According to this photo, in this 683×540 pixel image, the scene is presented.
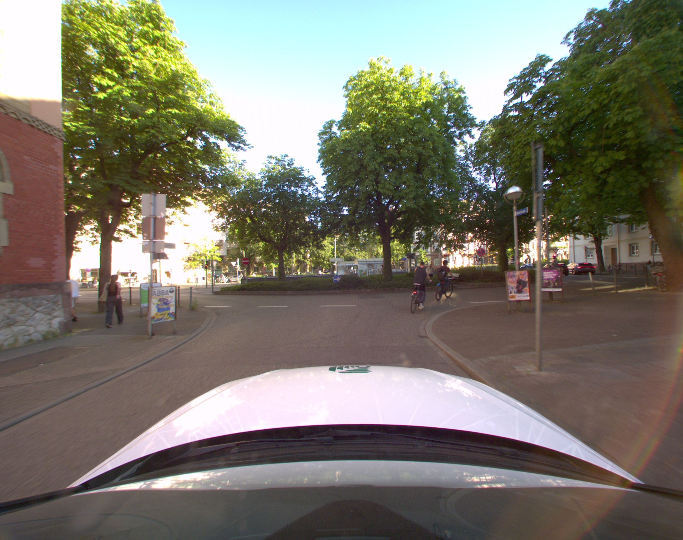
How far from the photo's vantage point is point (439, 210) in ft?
75.5

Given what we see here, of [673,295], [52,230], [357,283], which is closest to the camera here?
[52,230]

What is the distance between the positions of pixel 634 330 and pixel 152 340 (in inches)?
408

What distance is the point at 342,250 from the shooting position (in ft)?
184

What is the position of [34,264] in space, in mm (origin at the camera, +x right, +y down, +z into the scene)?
(-7499, -105, 6147)

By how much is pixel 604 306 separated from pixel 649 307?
965 millimetres

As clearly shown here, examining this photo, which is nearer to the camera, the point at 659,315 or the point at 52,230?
the point at 659,315

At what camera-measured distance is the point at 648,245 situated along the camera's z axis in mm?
30722

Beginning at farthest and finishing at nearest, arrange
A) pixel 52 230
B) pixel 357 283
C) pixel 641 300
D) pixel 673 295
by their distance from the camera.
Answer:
pixel 357 283 → pixel 673 295 → pixel 641 300 → pixel 52 230

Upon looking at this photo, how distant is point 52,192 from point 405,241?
64.4ft

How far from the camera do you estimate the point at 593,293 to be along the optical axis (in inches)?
418

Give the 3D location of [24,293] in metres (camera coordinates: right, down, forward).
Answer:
(-7.41, 0.56, 5.88)

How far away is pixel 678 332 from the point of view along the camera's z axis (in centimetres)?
465

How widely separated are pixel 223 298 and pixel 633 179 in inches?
800

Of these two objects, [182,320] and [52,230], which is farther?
[182,320]

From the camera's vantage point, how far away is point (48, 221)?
255 inches

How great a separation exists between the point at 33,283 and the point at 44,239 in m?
1.08

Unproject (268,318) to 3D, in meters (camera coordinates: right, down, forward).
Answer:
(-2.55, 1.63, 8.39)

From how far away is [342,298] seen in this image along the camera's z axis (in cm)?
1319

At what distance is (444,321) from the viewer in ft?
23.0

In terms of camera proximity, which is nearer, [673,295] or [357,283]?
[673,295]

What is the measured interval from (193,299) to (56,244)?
17.7 ft

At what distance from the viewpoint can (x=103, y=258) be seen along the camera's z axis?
1097 cm
